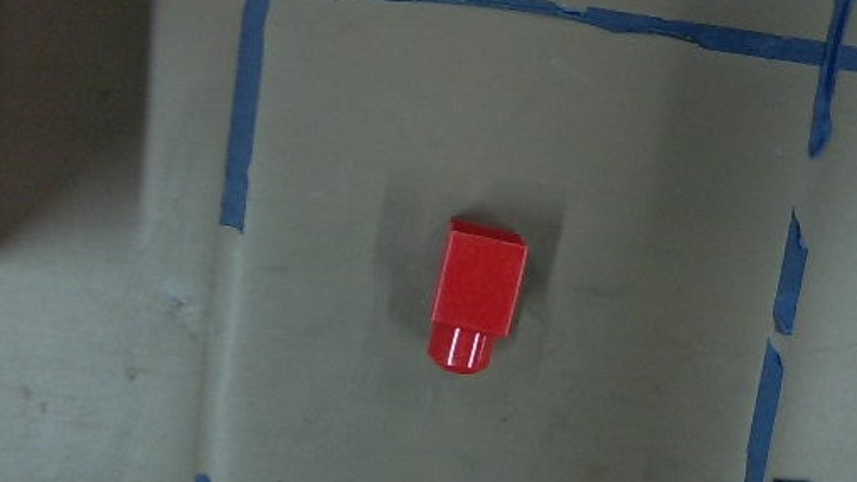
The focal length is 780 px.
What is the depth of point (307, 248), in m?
0.326
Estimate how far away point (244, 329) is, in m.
0.330
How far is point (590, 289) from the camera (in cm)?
33.4
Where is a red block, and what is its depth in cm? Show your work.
Position in the image: (477, 294)
Endpoints: (459, 373), (492, 228)
Apparent span = √((492 − 459)² + (373 − 228)²) = 149 px
Physical span ≈ 5.9 cm
Distance = focal length × physical span / apparent span = 780 × 5.9 / 149 = 30.9 cm
